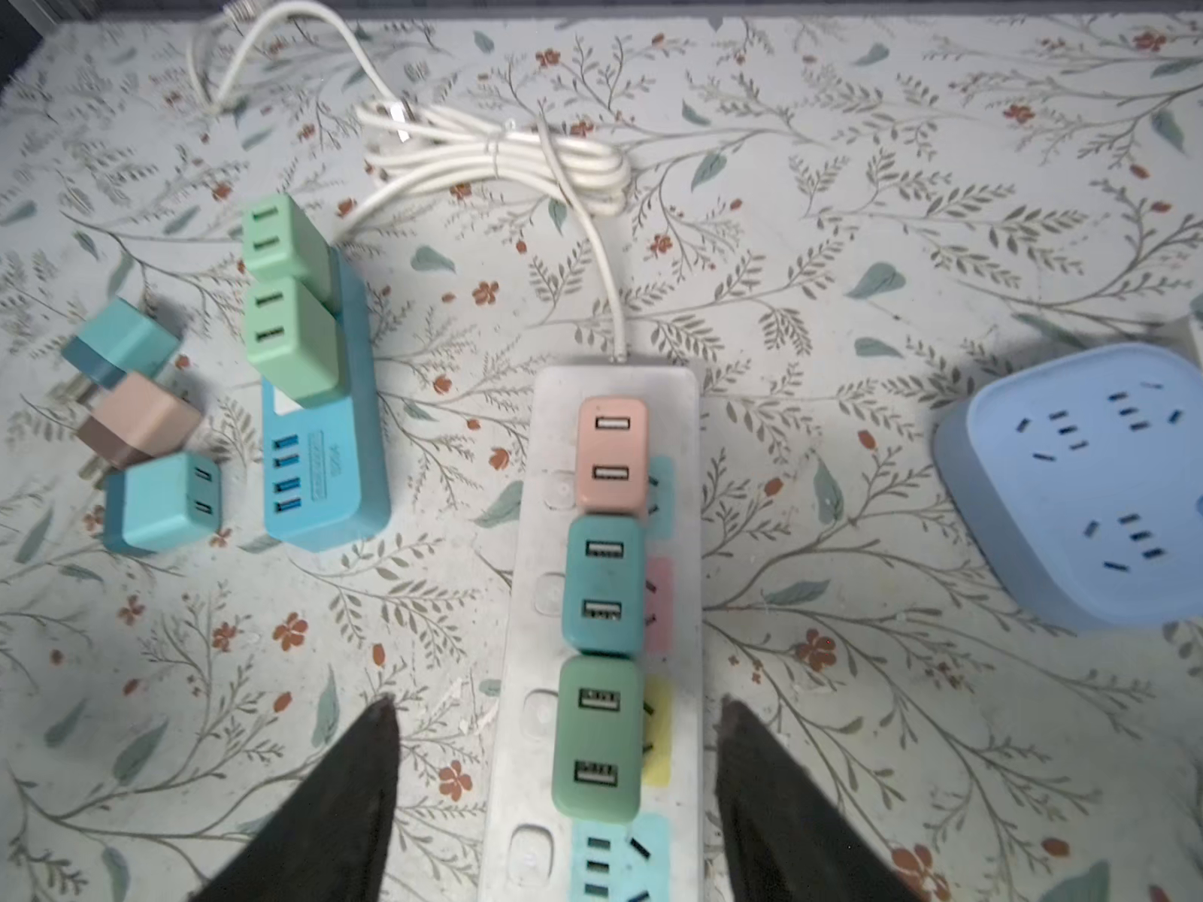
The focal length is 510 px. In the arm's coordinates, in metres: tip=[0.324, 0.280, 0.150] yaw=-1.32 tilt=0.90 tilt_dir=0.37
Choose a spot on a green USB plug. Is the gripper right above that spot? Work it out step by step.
Green USB plug: pixel (601, 684)
Spot straight below the gripper: (583, 711)
Gap right in the image ~ 0.006 m
Gap up in the image ~ 0.007 m
Image right, in the arm's axes = (cos(yaw), sin(yaw)) = (cos(-1.32), sin(-1.32)) = (0.248, -0.969)
Image up, in the arm's axes = (-sin(yaw), cos(yaw)) = (0.969, 0.248)
Move = gap right * image right + gap up * image up = 0.006 * (0.248, -0.969) + 0.007 * (0.969, 0.248) = (0.008, -0.004) m
Target = tip + move = (0.324, 0.280) + (0.008, -0.004) = (0.332, 0.276) m
Length of the move = sqrt(0.008**2 + (-0.004)**2) = 0.009 m
Lined up (within 0.02 m)? 0.009 < 0.02, so yes
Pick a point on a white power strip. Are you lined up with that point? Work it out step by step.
White power strip: pixel (531, 869)
Spot straight below the gripper: (583, 711)
Gap right in the image ~ -0.023 m
Gap up in the image ~ -0.049 m
Image right, in the arm's axes = (cos(yaw), sin(yaw)) = (cos(-1.32), sin(-1.32)) = (0.248, -0.969)
Image up, in the arm's axes = (-sin(yaw), cos(yaw)) = (0.969, 0.248)
Move = gap right * image right + gap up * image up = -0.023 * (0.248, -0.969) + (-0.049) * (0.969, 0.248) = (-0.053, 0.010) m
Target = tip + move = (0.324, 0.280) + (-0.053, 0.010) = (0.271, 0.290) m
Length of the move = sqrt((-0.053)**2 + 0.010**2) = 0.054 m
Lined up (within 0.02 m)? 0.054 >= 0.02, so no
